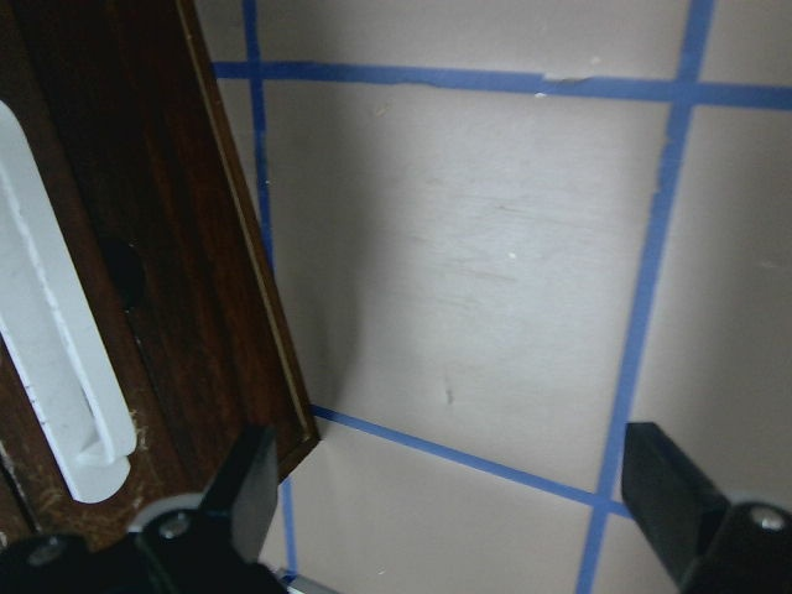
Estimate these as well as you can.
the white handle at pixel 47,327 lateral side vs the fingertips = Left.
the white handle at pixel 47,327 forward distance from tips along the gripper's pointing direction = 87 millimetres.
